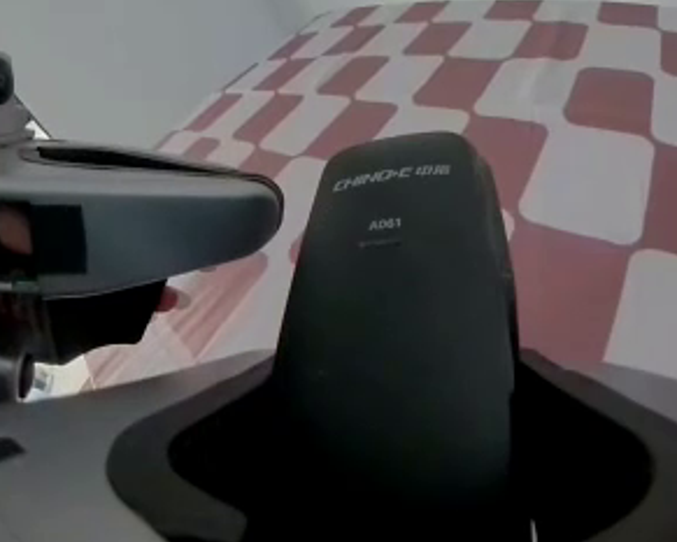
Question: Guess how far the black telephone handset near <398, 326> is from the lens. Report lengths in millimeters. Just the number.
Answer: 95

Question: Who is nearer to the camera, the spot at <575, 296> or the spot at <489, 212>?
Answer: spot at <489, 212>

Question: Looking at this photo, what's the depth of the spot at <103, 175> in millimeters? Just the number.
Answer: 89

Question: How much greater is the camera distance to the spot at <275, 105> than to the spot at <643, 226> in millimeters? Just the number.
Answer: 247

